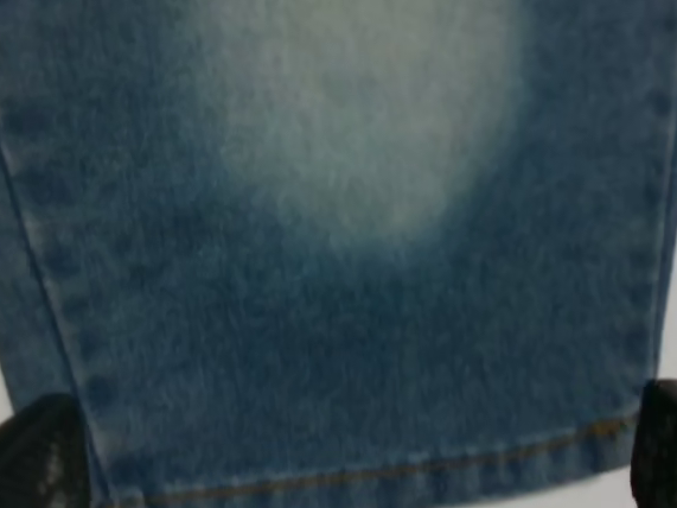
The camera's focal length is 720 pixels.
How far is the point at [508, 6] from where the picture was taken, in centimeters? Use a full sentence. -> The estimated depth of the point at [508, 6] from the camera is 21.5 centimeters.
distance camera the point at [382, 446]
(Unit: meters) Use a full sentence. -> The range from the camera to the point at [382, 446] is 0.214 meters.
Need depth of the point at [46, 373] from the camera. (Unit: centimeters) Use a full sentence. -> From where the picture was taken, the point at [46, 373] is about 18.2 centimeters away.
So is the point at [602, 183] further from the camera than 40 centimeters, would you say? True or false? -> False
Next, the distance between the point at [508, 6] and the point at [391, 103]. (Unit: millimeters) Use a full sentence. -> The vector from the point at [508, 6] to the point at [391, 103] has a length of 47 millimeters.
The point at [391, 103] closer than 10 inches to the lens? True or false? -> True
